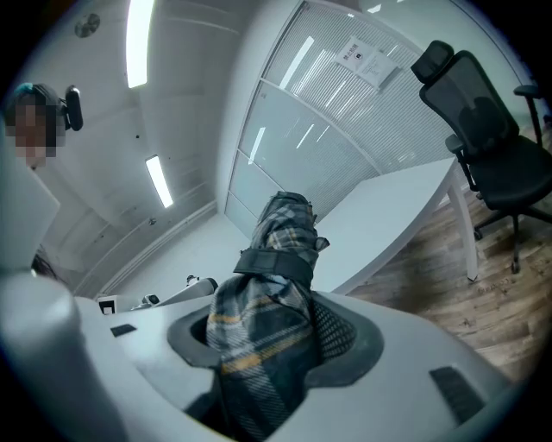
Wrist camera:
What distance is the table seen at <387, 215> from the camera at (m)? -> around 0.43 m
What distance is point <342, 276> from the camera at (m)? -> around 0.39 m
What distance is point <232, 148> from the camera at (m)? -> around 1.84 m
